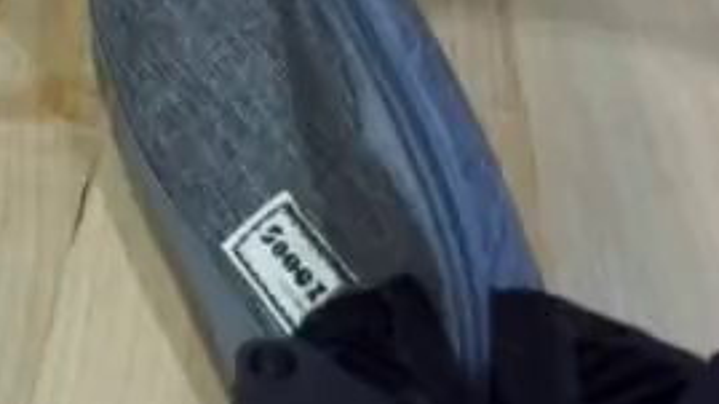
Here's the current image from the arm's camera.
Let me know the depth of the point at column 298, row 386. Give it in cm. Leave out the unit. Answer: 14.1
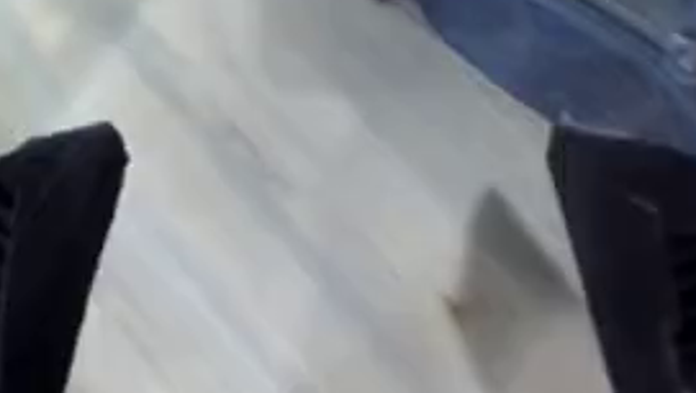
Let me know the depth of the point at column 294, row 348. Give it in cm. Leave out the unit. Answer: 43.0
